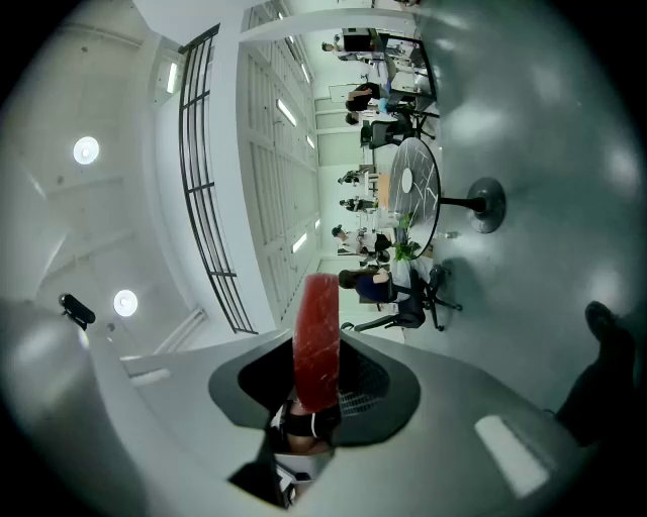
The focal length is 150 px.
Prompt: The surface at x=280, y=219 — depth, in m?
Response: about 3.49 m

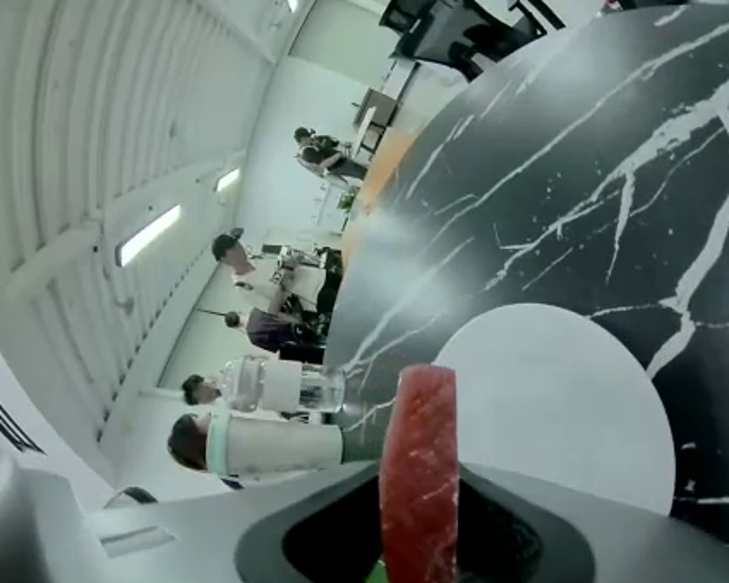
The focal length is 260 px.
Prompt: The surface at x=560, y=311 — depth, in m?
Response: about 0.10 m

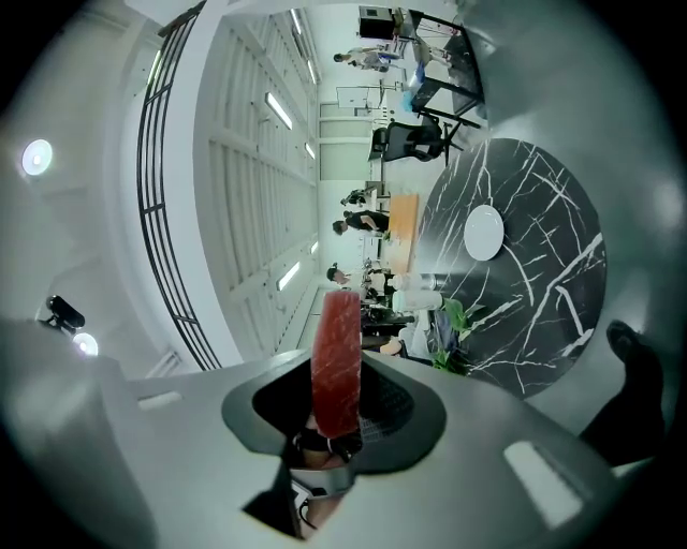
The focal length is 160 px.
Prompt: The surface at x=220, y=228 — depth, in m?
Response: about 1.71 m

